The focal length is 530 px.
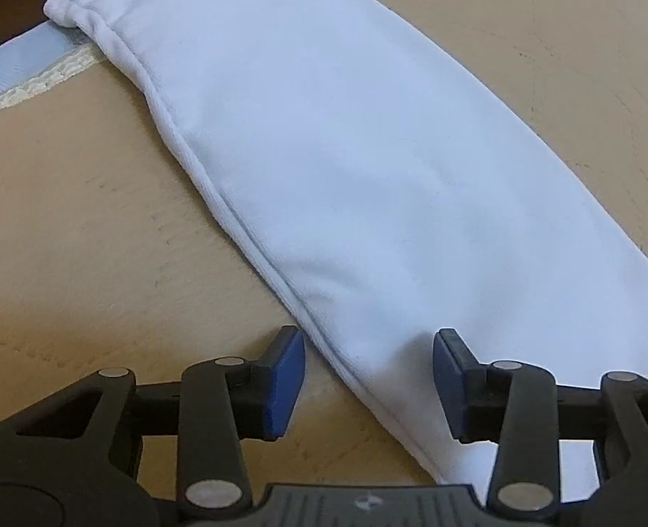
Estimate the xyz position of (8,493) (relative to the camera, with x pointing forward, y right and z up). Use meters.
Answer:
(0.059, -0.044, -0.033)

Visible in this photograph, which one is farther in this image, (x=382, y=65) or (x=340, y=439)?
(x=382, y=65)

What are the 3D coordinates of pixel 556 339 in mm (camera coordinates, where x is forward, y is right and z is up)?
(172, 80, -28)

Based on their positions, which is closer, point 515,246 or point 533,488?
point 533,488

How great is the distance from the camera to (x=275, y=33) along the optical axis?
19.1 centimetres

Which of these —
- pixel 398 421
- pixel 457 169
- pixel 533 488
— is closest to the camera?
pixel 533 488

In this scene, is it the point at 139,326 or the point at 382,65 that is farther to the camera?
the point at 382,65

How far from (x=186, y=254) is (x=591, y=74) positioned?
0.227 m

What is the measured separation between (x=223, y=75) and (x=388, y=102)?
2.44 inches

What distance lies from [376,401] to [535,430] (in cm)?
8.4

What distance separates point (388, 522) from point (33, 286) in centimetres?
14.3

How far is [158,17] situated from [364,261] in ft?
0.398

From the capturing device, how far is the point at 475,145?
0.637 ft

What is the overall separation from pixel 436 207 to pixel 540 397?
101 mm

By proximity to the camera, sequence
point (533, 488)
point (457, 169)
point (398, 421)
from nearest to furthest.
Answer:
point (533, 488) → point (398, 421) → point (457, 169)

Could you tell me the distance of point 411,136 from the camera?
18.8cm

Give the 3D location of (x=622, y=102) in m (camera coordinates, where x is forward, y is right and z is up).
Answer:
(0.247, 0.161, 0.086)

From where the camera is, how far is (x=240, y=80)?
17.9 centimetres

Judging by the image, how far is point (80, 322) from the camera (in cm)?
15.7

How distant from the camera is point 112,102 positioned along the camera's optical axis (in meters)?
0.186

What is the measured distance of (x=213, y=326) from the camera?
0.166 m

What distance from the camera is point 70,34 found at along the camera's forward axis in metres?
0.195

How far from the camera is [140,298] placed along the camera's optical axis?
0.540ft
